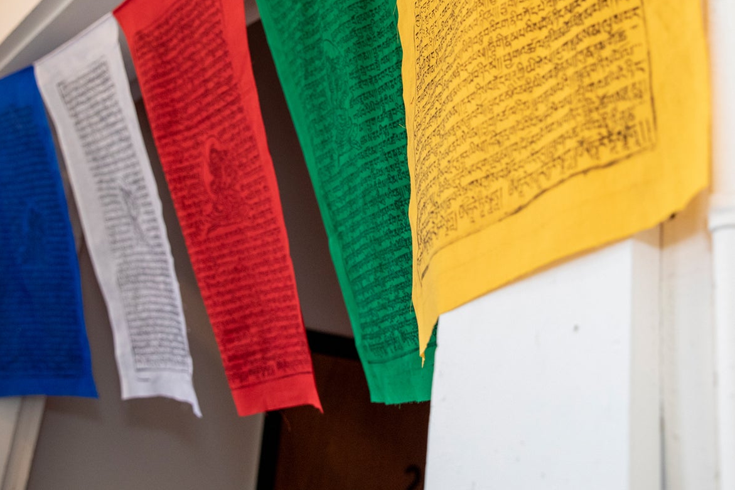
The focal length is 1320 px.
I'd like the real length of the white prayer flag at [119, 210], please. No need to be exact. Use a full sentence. The maximum extent of the white prayer flag at [119, 210] is roughly 308 millimeters.
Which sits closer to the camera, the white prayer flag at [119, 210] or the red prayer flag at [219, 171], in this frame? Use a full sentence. Comparing how far the white prayer flag at [119, 210] and the red prayer flag at [219, 171] are from the camera, the nearer is the red prayer flag.
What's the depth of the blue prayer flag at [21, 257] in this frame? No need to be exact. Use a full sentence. The camera sees the blue prayer flag at [21, 257] at a depth of 1233 millimeters.
